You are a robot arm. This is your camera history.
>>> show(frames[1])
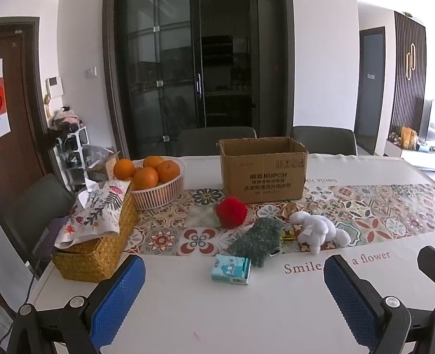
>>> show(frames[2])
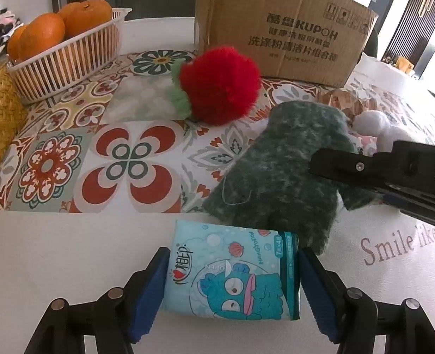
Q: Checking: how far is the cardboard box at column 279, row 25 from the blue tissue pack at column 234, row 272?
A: Straight line: 261 millimetres.
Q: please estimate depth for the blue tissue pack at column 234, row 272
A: The blue tissue pack at column 234, row 272 sits about 100 millimetres away.
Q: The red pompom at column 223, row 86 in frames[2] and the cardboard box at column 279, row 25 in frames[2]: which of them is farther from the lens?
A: It's the cardboard box.
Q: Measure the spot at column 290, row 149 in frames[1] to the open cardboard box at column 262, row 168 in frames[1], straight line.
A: About 179 millimetres, straight-line.
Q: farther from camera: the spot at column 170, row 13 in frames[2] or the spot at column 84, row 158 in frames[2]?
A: The more distant is the spot at column 170, row 13 in frames[2].
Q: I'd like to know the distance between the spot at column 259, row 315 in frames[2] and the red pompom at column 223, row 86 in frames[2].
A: Looks like 168 millimetres.
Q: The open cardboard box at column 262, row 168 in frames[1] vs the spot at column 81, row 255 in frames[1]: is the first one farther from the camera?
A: yes
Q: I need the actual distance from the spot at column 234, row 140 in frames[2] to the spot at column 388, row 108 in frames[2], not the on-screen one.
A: Best guess: 340 millimetres.
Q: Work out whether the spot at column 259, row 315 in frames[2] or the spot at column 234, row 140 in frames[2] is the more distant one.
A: I'd go with the spot at column 234, row 140 in frames[2].
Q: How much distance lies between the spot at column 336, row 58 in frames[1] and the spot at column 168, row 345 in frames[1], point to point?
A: About 1986 millimetres.
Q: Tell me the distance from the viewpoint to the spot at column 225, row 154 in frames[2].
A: Around 186 millimetres.
